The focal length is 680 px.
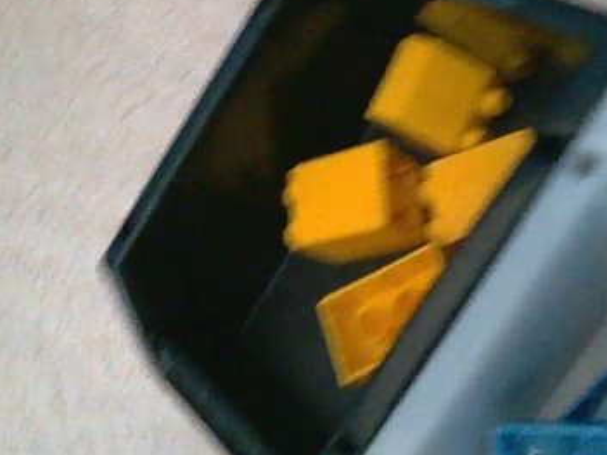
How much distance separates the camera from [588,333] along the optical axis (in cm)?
19.9

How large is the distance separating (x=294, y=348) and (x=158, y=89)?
6.86 inches

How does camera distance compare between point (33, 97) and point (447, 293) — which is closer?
point (447, 293)

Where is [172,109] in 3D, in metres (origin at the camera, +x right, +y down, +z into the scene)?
(-0.069, -0.062, 0.361)

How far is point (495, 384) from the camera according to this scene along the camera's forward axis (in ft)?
0.55

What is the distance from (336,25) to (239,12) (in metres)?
0.12

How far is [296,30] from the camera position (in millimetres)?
231

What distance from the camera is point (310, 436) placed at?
10.06 inches

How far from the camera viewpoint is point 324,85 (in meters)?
0.25

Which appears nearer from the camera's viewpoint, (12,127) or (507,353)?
(507,353)

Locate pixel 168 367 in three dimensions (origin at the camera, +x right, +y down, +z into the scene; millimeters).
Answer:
(-51, 53, 257)

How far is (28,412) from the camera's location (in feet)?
1.21

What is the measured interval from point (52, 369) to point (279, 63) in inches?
8.90

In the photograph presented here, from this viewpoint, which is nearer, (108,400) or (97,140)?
(108,400)

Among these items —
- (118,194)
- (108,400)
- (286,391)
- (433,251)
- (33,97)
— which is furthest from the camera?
(33,97)

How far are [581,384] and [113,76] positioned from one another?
306 millimetres

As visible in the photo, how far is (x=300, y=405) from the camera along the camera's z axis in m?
0.27

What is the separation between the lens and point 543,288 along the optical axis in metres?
0.16

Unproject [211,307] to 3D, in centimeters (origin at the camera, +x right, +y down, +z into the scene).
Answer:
(-3.7, 3.2, 27.5)

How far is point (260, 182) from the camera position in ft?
0.85

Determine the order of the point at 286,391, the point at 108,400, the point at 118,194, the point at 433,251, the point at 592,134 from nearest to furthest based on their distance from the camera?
the point at 592,134 < the point at 433,251 < the point at 286,391 < the point at 108,400 < the point at 118,194

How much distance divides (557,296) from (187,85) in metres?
0.25

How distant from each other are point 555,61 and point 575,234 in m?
0.06
